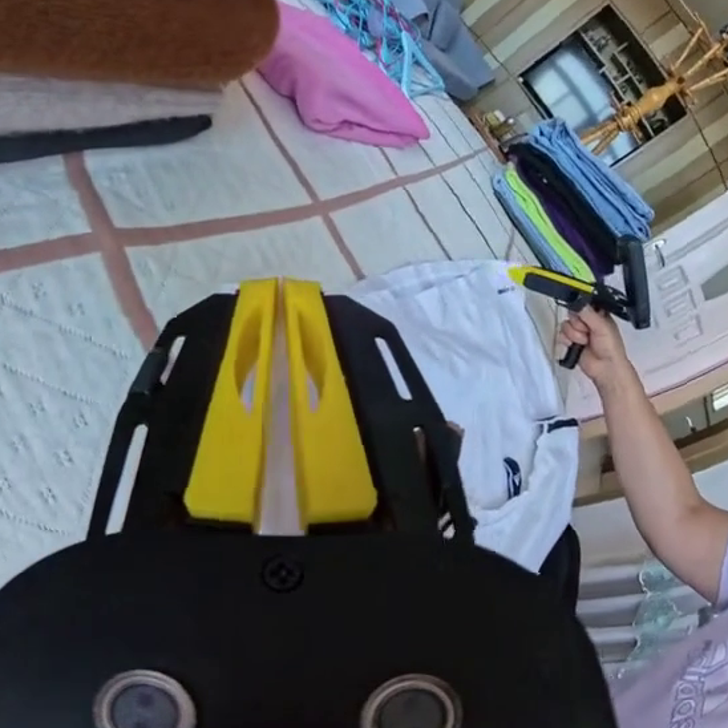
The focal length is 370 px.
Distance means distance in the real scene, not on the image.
> how far away is the spot at pixel (x=500, y=259) from the spot at pixel (x=245, y=47)
Looks like 54.0 centimetres.
> Is it the spot at pixel (x=245, y=47) or the spot at pixel (x=518, y=532) that's farther from the camera?
The spot at pixel (x=518, y=532), it's more distant.
> Of the spot at pixel (x=500, y=259) and the spot at pixel (x=201, y=462), which lies nearer to the camera?
The spot at pixel (x=201, y=462) is nearer the lens.
